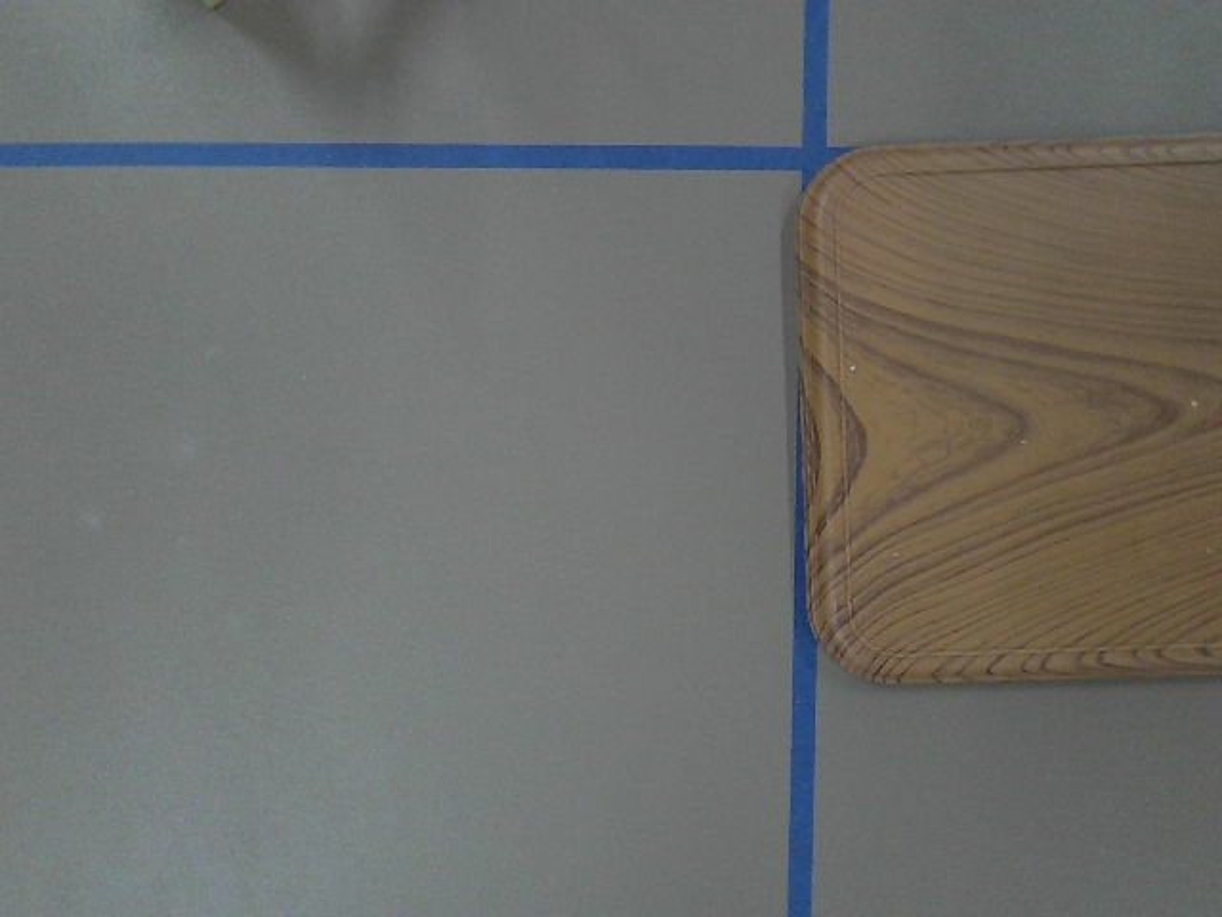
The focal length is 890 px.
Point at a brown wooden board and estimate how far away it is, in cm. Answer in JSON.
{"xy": [1012, 319], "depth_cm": 35.4}
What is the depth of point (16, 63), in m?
0.382
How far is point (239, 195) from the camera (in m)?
0.378
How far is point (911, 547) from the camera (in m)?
0.357
